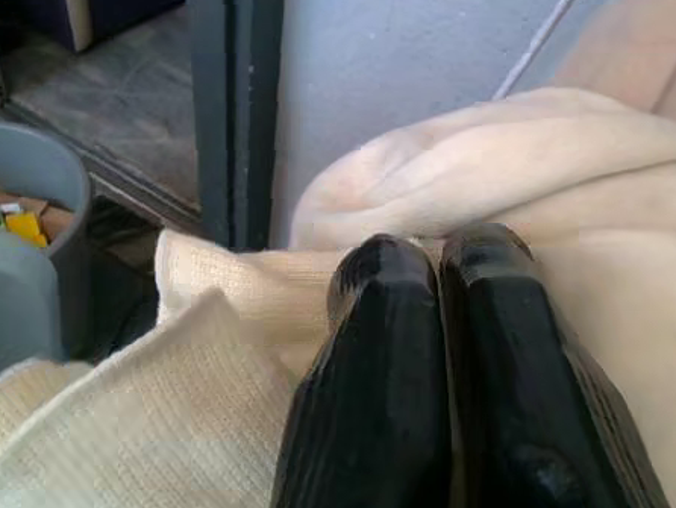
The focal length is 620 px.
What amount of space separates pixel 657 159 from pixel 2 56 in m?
1.445

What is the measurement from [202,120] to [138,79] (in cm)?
69.1

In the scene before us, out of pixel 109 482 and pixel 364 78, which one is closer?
pixel 109 482

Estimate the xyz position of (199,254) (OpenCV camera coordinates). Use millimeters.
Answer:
(-23, 0, 105)

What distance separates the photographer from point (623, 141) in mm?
112

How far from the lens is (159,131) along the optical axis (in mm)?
1211

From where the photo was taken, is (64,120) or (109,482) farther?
(64,120)

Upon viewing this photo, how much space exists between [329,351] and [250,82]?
60.1cm

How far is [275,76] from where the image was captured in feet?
2.146

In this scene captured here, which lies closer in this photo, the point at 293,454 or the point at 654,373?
the point at 293,454

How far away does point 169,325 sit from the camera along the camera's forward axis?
8.0cm

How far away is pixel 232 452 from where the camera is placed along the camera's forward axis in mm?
76

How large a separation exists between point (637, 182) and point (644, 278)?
27mm

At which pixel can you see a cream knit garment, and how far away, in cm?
[582, 210], 10.6 cm

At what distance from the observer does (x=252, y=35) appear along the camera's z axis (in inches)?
23.30

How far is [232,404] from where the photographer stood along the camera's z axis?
0.255ft

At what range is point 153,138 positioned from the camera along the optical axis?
1.195 meters

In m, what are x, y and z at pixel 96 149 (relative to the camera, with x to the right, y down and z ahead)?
(-0.445, -0.195, 1.160)
